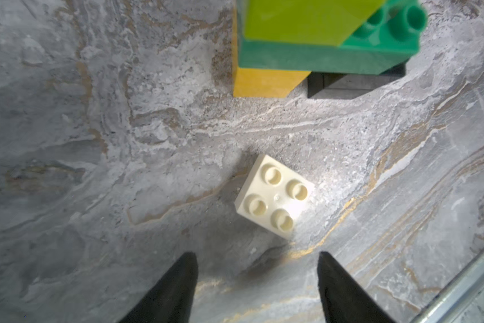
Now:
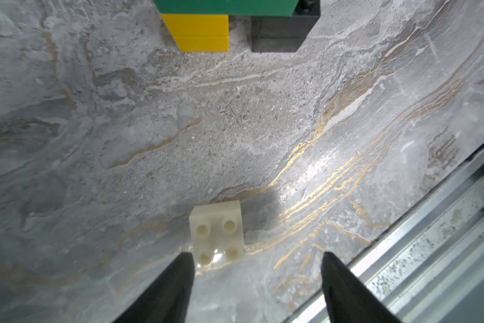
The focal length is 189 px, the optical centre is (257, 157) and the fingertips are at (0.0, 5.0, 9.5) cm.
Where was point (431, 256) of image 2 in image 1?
out of view
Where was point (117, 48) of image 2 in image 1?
[162, 85]
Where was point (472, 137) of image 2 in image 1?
out of view
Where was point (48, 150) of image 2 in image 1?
[67, 200]
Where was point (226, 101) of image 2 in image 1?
[277, 149]
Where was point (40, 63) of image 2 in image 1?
[71, 98]
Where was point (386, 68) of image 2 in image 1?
[438, 121]
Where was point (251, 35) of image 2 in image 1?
[308, 81]
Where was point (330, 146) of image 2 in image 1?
[382, 202]
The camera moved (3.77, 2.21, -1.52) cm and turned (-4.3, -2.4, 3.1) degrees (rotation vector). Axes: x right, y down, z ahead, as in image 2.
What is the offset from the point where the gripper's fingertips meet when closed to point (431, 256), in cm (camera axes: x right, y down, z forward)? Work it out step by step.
Match in image 1: out of view, so can't triangulate
Estimated depth ≈ 16.6 cm
Right of the camera ≈ 15.3 cm
Down from the camera ≈ 8.1 cm
Offset = (right, down, depth) − fingertips = (15.3, 8.1, 16.6) − (0.0, 5.0, 9.5) = (15.3, 3.1, 7.1) cm
Between the fingers? no
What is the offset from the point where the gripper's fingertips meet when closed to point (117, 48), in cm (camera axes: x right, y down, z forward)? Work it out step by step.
Match in image 1: (162, 85)
Lens distortion: small
Corrected for the turn = (162, 85) rotated by (4.3, 2.4, -3.1) degrees = (165, 75)
Parallax in x = 165 − 117 = 48 px
Pixels from centre = 165 − 257 = -92 px
Depth = (focal length × move right − pixels from centre × move ahead) ÷ parallax = (189 × 3.77 − (-92) × (-1.52)) ÷ 48 = (712.53 − 139.84) ÷ 48 = 572.69 ÷ 48 = 11.9 cm
Right of the camera ≈ -8.8 cm
Down from the camera ≈ -6.4 cm
Offset = (right, down, depth) − fingertips = (-8.8, -6.4, 11.9) − (0.0, 5.0, 9.5) = (-8.8, -11.4, 2.4) cm
Between the fingers? no
